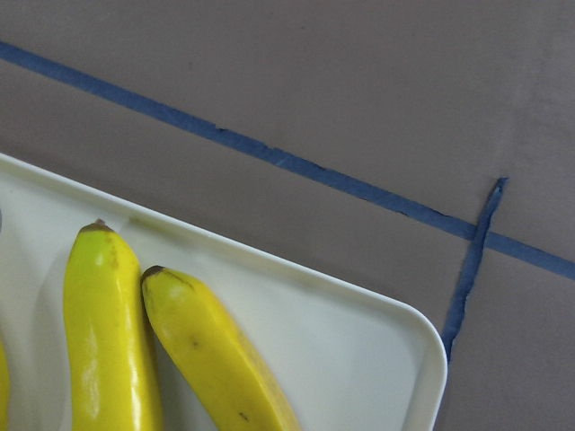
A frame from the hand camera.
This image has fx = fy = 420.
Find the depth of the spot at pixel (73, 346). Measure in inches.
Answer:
It's about 7.2 in away.
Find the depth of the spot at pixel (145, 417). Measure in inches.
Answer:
It's about 7.0 in away.
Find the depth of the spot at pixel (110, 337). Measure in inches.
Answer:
It's about 7.2 in away.
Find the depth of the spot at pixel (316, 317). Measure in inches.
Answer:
It's about 9.0 in away.
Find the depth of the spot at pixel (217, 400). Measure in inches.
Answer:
It's about 7.2 in away.
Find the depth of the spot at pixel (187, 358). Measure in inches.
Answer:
It's about 7.3 in away.
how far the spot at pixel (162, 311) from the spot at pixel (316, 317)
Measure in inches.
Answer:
approx 3.3 in
